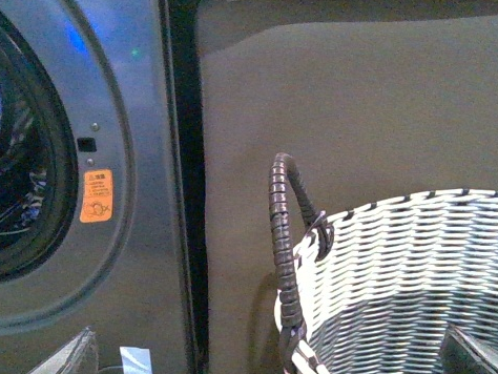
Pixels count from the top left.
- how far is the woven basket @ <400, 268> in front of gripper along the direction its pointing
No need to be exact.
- ~32 cm
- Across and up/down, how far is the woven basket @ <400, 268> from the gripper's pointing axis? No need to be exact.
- 19 cm to the right and 19 cm down
